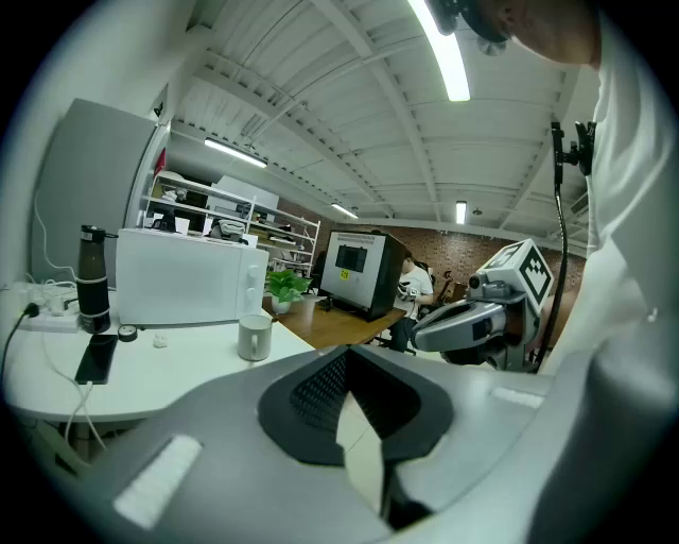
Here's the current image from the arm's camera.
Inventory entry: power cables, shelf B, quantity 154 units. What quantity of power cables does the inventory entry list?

The entry lists 154 units of power cables.

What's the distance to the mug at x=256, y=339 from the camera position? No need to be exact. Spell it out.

thirty-two centimetres

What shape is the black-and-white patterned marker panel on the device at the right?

The marker panel is square.

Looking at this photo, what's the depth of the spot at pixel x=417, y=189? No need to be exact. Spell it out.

three hundred sixteen centimetres

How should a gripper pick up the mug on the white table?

Grip it gently by the handle or around its sides and keep it upright.

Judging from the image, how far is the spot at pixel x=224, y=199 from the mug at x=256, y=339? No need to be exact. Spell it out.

three hundred eighty-two centimetres

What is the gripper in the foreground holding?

Nothing

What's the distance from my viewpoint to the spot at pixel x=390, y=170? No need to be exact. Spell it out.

two hundred seventy-eight centimetres

